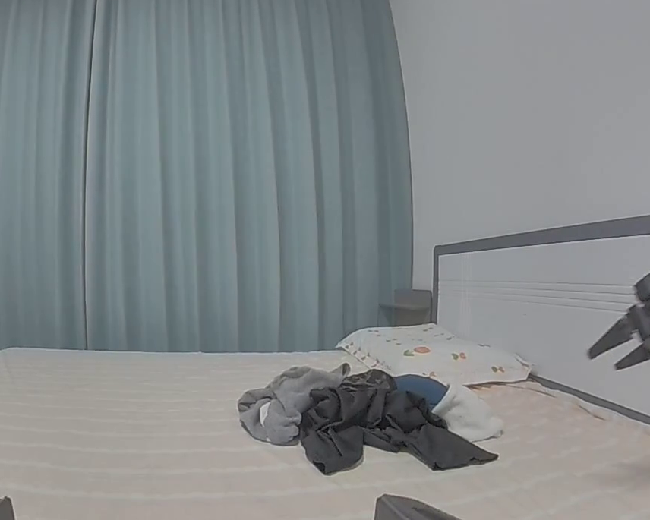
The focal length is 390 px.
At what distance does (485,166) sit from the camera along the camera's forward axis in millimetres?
1516

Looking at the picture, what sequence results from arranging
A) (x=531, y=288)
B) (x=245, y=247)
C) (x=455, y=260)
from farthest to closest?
(x=245, y=247), (x=455, y=260), (x=531, y=288)

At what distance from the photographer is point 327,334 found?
2.029m

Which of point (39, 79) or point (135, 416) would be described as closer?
point (135, 416)

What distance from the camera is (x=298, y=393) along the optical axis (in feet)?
2.509

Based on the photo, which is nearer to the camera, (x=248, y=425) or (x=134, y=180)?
(x=248, y=425)

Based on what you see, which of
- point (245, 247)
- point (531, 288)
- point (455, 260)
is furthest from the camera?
point (245, 247)

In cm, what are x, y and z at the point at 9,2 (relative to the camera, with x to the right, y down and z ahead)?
(-175.9, -170.8, 169.4)

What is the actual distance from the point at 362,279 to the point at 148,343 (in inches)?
45.46

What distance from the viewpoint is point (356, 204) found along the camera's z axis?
2.115m

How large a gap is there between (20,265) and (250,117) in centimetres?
144.2

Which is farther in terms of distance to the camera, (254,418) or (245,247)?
(245,247)

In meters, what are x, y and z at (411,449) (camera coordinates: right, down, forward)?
(0.170, 0.328, 0.675)

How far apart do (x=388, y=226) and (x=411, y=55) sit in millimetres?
906

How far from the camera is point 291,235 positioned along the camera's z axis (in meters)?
1.990

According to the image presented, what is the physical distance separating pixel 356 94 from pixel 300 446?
1.911 meters

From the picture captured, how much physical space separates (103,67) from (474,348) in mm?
2158

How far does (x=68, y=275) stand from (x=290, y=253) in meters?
1.143

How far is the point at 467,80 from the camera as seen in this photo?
62.47 inches

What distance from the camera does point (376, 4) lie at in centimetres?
218.8

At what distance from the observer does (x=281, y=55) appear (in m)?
2.042

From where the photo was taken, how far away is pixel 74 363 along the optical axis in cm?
121.3

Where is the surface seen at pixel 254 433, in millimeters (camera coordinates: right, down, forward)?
(-122, 330, 703)
